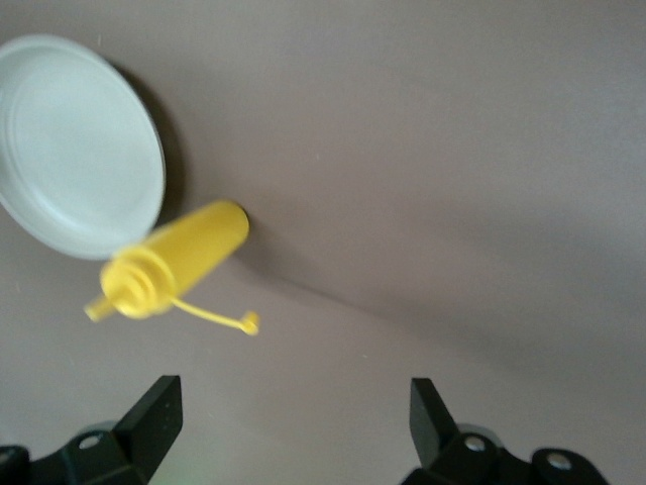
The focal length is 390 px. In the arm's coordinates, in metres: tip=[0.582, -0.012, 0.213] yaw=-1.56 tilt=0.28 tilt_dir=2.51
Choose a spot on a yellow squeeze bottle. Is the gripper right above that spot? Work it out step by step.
Yellow squeeze bottle: pixel (146, 277)
Going straight down, the gripper lands at: (350, 231)
Gap right in the picture ≈ -0.115 m
Gap up in the picture ≈ 0.010 m, ignoring height (the point only appears below the landing spot because of the viewpoint)
Picture right, in the arm's axes = (cos(yaw), sin(yaw)) = (cos(-1.56), sin(-1.56)) = (0.011, -1.000)
Picture up, in the arm's axes = (-sin(yaw), cos(yaw)) = (1.000, 0.011)
Move = gap right × picture right + gap up × picture up = -0.115 × (0.011, -1.000) + 0.010 × (1.000, 0.011) = (0.009, 0.115) m
Target = tip + move = (0.582, -0.012) + (0.009, 0.115) = (0.591, 0.103) m
Length of the move = √(0.009² + 0.115²) = 0.115 m
Lined up (within 0.02 m)? 0.115 ≥ 0.02, so no
